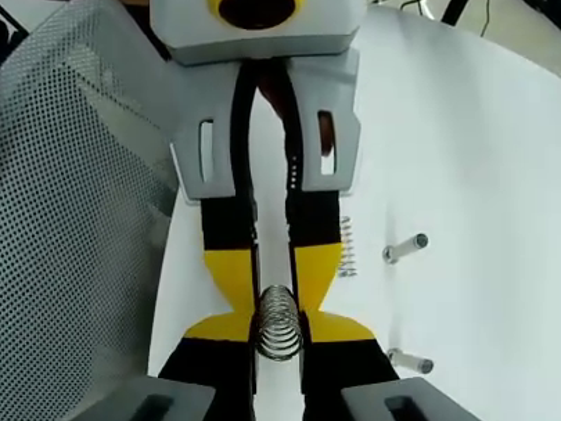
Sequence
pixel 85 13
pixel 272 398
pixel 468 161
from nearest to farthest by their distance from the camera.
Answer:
1. pixel 85 13
2. pixel 272 398
3. pixel 468 161

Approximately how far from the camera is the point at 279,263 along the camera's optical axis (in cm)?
24.4

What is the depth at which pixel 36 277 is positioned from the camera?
0.473 feet

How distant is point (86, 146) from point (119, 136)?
0.04 meters

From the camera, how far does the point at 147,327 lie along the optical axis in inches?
9.93

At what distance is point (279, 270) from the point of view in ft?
0.80

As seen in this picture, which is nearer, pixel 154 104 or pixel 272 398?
pixel 272 398

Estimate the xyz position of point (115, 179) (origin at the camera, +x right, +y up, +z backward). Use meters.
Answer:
(-0.138, 0.024, -0.218)

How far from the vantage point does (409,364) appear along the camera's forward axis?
0.600 ft

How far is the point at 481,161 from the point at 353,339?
0.32 meters

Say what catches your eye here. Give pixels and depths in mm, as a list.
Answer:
- spring [280, 323]: 114 mm

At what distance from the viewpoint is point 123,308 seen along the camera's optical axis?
227mm

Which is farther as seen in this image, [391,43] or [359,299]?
[391,43]

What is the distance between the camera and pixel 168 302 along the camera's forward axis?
0.23 m

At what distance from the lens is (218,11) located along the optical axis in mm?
64

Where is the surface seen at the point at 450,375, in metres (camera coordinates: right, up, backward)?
(0.161, -0.160, -0.211)

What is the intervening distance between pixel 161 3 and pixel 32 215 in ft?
0.55

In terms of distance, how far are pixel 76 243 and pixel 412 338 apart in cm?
28.5
